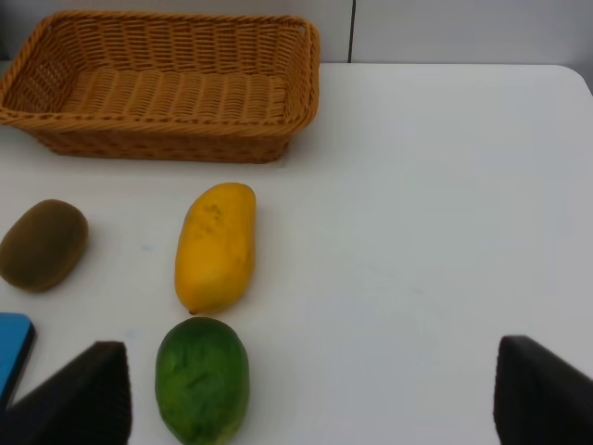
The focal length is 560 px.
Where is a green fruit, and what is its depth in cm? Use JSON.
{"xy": [203, 378], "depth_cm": 32.4}
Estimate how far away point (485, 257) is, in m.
0.460
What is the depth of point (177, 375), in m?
0.329
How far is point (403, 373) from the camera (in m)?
0.396
